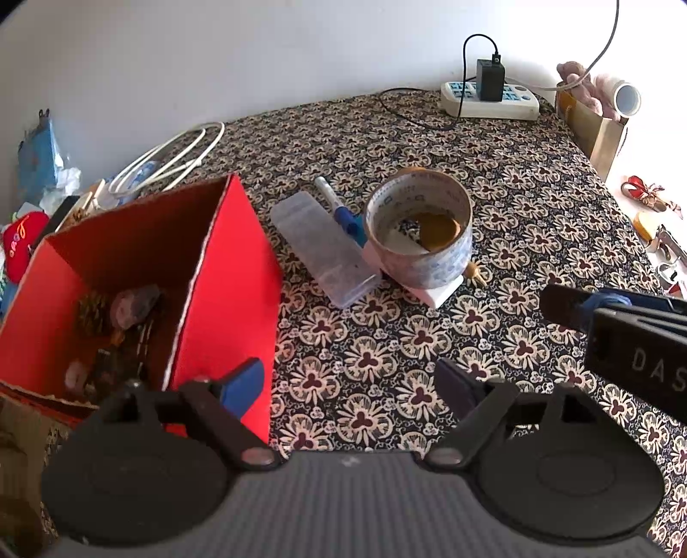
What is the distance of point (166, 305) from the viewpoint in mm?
304

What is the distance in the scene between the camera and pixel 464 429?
2.73 inches

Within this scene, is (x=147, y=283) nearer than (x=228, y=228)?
No

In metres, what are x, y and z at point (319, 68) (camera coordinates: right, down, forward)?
(-0.066, -0.414, 0.501)

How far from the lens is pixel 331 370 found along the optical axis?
0.254 metres

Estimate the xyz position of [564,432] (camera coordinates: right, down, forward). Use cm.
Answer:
(5.2, 3.6, 6.0)

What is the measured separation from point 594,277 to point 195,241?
39.4 cm

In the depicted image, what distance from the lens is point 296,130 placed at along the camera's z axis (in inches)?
19.24

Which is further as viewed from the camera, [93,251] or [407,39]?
[407,39]

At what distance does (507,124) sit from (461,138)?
0.104 meters

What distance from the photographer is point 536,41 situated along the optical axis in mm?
403

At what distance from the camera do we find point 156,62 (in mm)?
441

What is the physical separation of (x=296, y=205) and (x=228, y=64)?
1.373 feet

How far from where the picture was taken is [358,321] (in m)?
0.277

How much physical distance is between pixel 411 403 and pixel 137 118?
78.5 centimetres

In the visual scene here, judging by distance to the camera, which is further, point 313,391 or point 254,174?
point 254,174

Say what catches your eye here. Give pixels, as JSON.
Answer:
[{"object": "coiled white cable", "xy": [172, 155]}]

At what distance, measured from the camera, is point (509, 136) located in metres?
0.405
